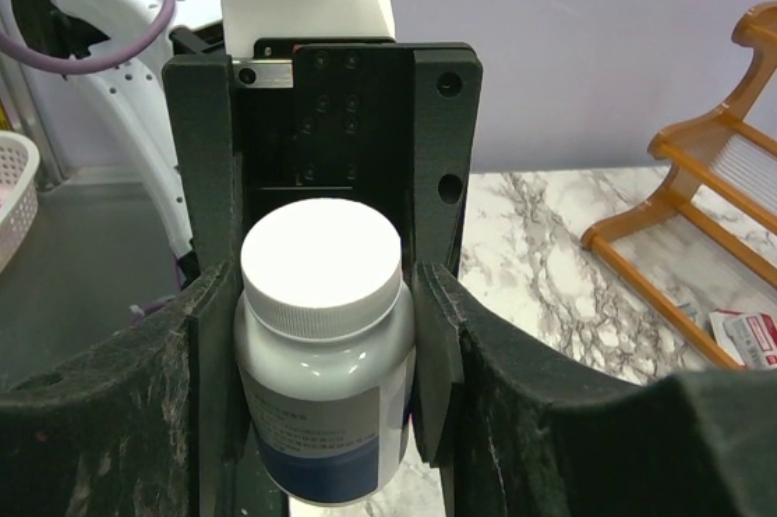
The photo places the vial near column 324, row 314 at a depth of 12 cm.
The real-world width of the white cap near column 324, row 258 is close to 4 cm.
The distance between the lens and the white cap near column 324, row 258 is 13 cm.
